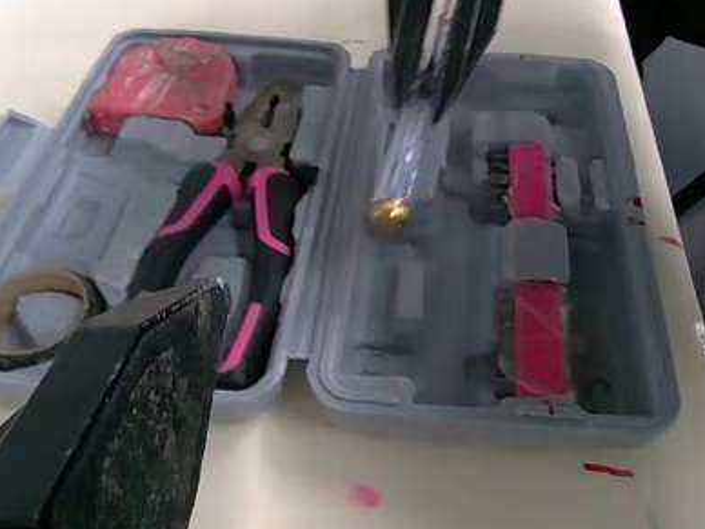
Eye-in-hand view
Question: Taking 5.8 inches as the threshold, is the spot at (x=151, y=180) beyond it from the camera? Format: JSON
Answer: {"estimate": true}

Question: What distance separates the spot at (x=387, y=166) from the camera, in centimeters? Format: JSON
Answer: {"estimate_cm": 23.7}

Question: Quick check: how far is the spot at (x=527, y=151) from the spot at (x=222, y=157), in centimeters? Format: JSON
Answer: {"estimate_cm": 12.5}

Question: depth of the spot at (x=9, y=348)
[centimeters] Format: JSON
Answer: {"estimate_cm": 24.2}

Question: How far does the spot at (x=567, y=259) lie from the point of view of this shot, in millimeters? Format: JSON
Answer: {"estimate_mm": 251}

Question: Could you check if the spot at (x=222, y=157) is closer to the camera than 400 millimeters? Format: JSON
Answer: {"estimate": true}

